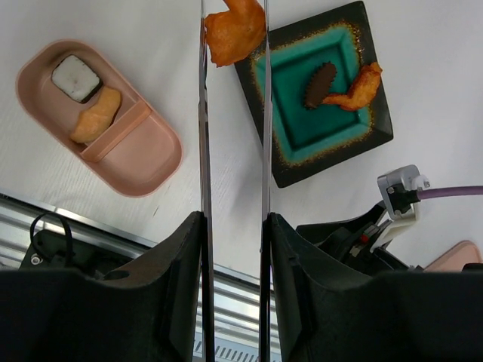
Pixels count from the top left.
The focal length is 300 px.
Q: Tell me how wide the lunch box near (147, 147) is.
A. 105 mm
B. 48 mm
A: A
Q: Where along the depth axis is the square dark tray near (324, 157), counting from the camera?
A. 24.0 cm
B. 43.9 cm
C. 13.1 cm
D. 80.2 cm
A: B
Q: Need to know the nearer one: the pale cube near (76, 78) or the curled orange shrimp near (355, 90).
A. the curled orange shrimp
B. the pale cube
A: B
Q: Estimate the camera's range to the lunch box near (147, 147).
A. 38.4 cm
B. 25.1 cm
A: A
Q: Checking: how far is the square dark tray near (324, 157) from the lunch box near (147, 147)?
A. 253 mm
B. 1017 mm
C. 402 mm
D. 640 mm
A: A
